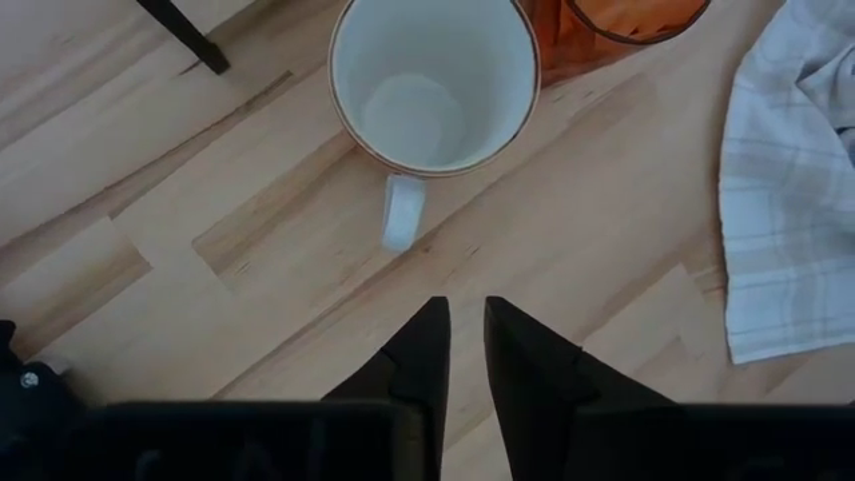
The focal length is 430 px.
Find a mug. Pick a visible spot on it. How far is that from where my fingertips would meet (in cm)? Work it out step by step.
Where the fingertips would meet: at (471, 320), depth: about 11.0 cm
Mug: at (434, 72), depth: about 28.8 cm
Forward = object depth - fingertip depth = 28.8 - 11.0 = 17.8 cm
Right of the fingertips: about -0.7 cm
Down from the fingertips: about -13.4 cm
Total distance = sqrt(forward^2 + right^2 + down^2) = sqrt(17.8^2 + (-0.7)^2 + (-13.4)^2) = 22.3 cm
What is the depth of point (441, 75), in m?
0.286
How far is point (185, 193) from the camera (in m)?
0.287
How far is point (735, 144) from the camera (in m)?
0.325
